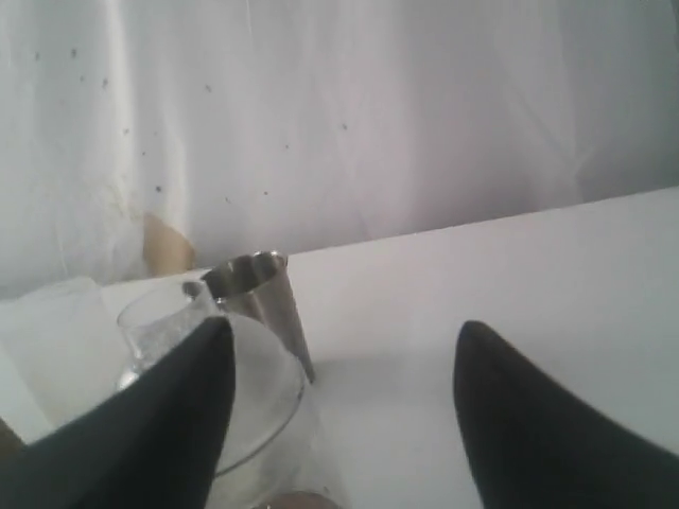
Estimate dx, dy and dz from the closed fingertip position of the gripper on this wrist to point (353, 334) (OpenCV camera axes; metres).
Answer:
(0.015, 0.076, 0.439)

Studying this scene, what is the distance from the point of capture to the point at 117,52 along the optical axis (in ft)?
2.588

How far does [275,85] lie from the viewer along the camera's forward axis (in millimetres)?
764

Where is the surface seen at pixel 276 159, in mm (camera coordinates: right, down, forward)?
(-96, -112, 809)

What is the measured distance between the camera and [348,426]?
1.407 ft

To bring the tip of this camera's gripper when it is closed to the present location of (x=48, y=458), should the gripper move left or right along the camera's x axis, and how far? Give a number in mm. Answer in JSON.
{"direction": "left", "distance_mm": 46}

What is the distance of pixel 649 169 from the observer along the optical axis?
2.377 feet

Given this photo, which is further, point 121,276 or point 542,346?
point 121,276

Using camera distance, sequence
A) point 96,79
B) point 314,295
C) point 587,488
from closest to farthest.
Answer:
point 587,488 < point 314,295 < point 96,79

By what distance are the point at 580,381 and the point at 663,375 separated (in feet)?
1.145

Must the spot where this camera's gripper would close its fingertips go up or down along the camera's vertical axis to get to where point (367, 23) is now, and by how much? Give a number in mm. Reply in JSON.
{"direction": "up", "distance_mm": 315}

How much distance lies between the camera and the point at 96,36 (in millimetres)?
787

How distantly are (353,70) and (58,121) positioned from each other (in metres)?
0.489

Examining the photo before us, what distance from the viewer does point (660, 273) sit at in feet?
1.645

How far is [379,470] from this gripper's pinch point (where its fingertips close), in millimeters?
295

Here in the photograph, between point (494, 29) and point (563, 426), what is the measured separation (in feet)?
2.249

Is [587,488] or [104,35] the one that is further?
[104,35]

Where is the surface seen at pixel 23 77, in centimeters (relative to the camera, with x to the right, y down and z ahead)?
(-49.7, -24.3, 83.5)

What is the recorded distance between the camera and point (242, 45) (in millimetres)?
750

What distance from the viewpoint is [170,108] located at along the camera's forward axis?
0.807m

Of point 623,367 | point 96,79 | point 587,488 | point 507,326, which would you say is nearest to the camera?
point 587,488

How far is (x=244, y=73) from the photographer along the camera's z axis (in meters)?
0.766

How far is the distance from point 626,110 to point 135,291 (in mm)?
773

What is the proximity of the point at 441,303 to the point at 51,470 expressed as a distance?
0.508m

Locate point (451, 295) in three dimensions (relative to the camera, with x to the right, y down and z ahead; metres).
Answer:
(0.124, 0.070, 0.577)

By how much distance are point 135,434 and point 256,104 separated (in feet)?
2.389

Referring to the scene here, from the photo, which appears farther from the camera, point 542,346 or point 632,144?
point 632,144
